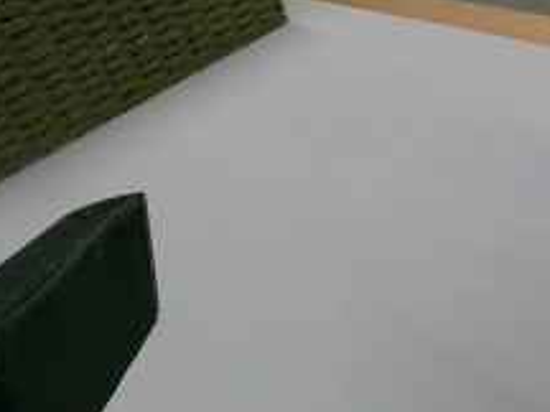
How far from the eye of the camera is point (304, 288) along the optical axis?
0.962ft

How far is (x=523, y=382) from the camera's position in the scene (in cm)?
22.3

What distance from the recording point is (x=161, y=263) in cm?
33.5

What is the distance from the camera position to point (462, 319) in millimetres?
254

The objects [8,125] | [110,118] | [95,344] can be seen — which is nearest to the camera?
[95,344]

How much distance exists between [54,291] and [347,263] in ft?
0.78

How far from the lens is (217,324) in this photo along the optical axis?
0.952 feet

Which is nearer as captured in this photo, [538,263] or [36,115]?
[538,263]

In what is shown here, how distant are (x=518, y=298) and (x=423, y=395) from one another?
67 mm

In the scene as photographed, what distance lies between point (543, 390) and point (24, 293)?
21.6cm

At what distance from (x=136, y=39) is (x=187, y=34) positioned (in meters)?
0.05

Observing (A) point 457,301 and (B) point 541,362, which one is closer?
(B) point 541,362

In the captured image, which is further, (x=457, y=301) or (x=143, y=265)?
(x=457, y=301)

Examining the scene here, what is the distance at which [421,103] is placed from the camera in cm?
39.8

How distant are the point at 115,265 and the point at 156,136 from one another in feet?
1.23

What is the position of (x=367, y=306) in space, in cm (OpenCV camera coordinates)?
(4.7, 5.0, 27.4)

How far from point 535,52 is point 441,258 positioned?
0.766 ft

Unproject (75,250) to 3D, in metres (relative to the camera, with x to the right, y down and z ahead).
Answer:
(-0.025, 0.006, 0.076)

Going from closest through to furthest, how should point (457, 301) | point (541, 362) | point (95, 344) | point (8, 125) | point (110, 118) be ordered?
point (95, 344), point (541, 362), point (457, 301), point (8, 125), point (110, 118)

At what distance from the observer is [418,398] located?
9.12 inches

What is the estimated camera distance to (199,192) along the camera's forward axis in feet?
1.24

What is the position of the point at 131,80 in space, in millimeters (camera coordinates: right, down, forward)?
(-117, -106, 479)

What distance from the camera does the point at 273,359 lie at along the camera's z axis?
266 mm
